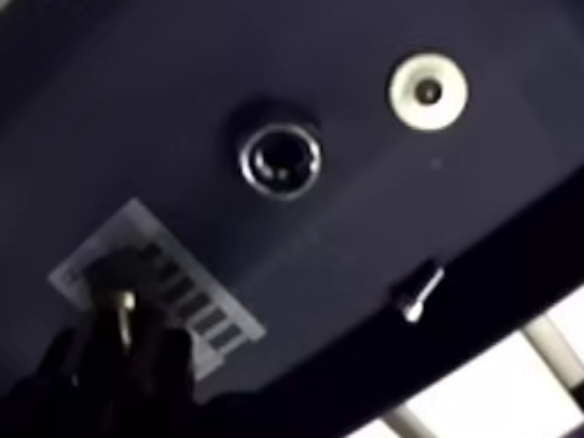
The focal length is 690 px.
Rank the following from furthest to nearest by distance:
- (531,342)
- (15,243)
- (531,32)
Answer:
1. (531,342)
2. (15,243)
3. (531,32)

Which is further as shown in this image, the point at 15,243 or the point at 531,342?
the point at 531,342

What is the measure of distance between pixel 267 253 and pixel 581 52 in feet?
0.30

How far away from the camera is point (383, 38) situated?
14.8cm

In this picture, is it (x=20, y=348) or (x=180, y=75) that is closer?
(x=180, y=75)

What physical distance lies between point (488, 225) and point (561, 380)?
0.228ft

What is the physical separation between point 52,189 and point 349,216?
0.07 m

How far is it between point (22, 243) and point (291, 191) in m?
0.07

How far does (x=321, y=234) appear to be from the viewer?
0.17m

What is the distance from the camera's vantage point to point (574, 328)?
18.3 centimetres

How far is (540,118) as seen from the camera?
154mm

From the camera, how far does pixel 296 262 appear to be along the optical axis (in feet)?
0.56

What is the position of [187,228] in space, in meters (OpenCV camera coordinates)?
(-0.026, 0.002, 0.168)

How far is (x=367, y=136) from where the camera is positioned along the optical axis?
0.516 ft

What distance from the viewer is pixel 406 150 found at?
0.16 m

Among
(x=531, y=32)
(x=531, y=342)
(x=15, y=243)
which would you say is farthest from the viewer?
(x=531, y=342)

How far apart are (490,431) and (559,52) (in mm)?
117

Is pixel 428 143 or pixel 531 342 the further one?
pixel 531 342

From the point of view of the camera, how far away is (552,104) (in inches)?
5.98

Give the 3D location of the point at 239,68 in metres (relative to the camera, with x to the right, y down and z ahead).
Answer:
(-0.012, -0.034, 0.151)

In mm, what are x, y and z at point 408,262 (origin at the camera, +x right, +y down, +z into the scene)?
(29, 11, 170)

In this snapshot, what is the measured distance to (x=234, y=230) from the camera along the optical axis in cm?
16.8

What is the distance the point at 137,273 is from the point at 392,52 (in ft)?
0.28
